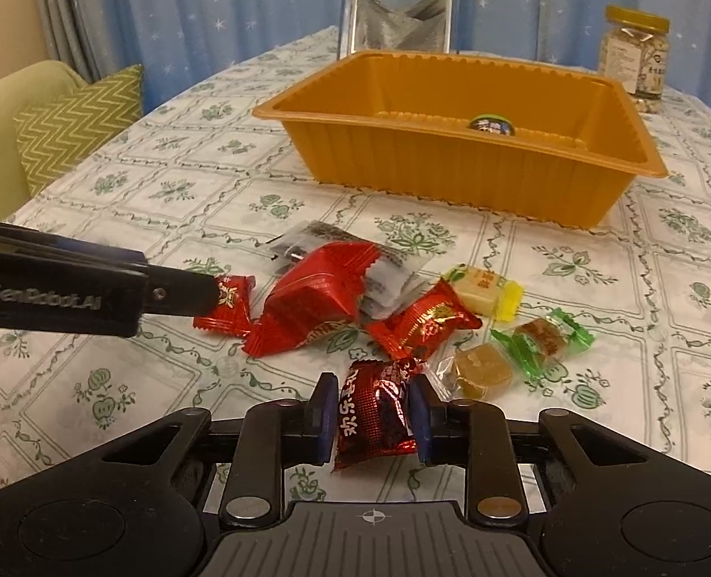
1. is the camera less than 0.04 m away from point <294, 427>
Nope
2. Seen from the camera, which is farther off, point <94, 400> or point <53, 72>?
point <53, 72>
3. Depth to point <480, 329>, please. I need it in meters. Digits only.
0.198
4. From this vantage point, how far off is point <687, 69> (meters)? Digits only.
0.541
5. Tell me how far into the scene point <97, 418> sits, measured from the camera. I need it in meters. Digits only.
0.172
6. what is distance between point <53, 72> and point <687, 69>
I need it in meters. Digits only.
1.638
